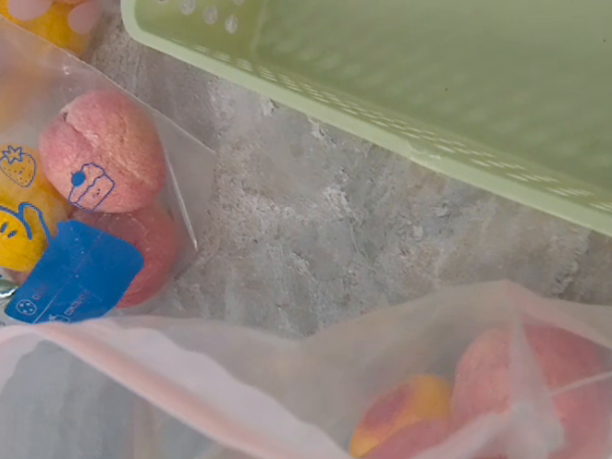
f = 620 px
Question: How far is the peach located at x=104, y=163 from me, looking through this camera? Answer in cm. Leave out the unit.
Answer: 32.0

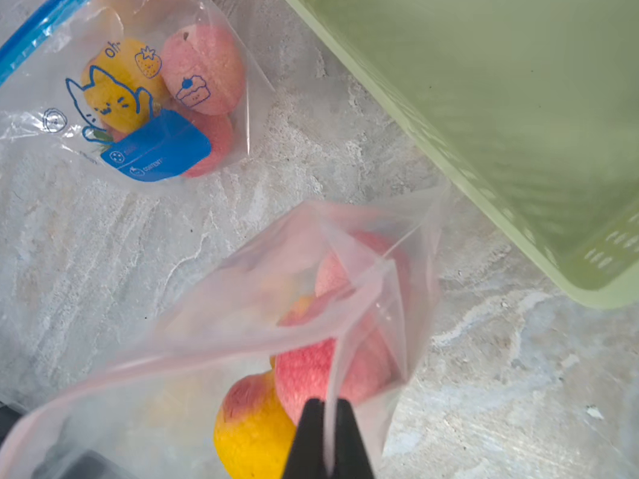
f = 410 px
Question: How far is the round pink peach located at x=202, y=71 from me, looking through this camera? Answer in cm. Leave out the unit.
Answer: 28.7

